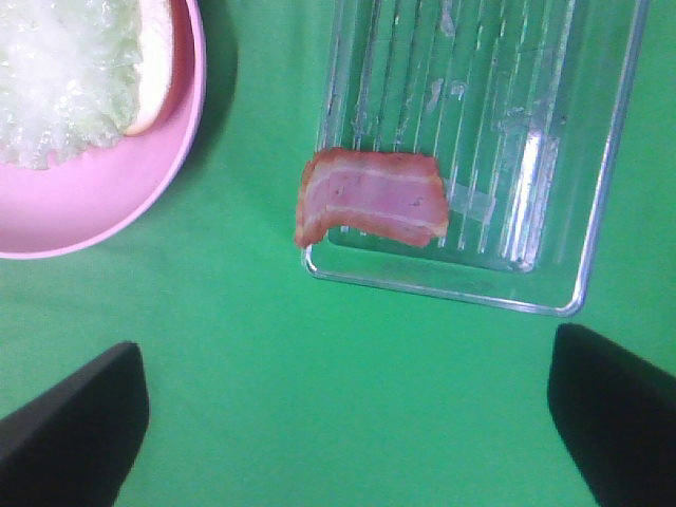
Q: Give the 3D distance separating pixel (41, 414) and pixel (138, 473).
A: about 284 mm
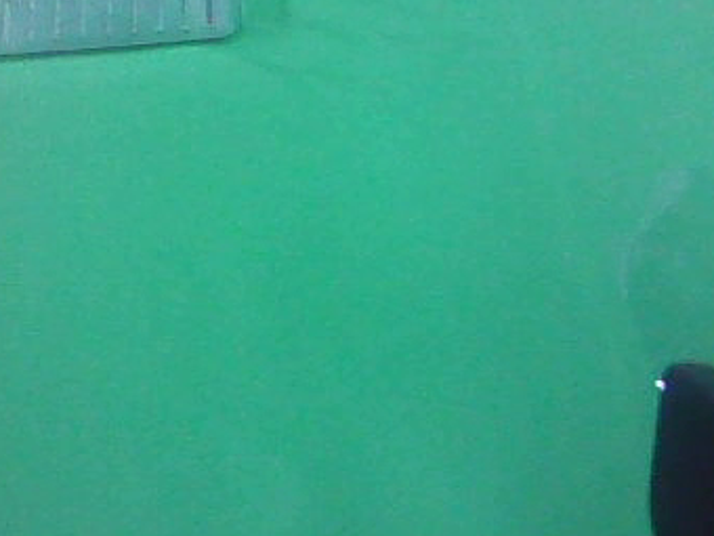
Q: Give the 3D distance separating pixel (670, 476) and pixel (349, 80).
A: about 309 mm
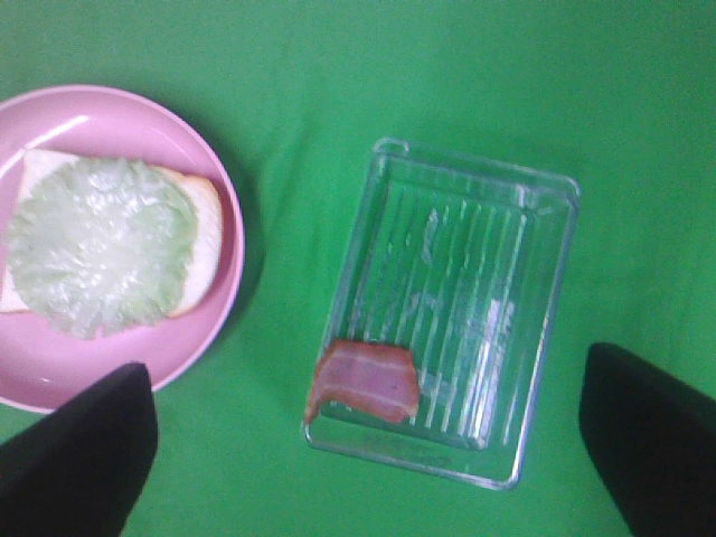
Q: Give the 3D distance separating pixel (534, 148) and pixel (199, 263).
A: about 242 mm
